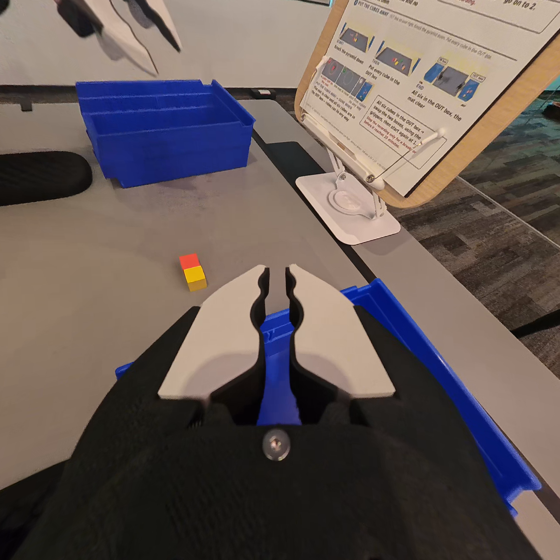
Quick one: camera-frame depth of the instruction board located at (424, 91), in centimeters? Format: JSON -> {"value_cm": 29.5}
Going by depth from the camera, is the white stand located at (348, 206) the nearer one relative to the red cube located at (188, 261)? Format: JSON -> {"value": false}
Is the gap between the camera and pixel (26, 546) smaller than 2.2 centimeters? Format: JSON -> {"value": false}
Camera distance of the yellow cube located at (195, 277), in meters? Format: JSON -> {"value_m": 0.336}
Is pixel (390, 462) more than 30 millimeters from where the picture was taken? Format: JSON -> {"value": true}
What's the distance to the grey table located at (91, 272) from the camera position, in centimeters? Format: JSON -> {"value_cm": 34.2}
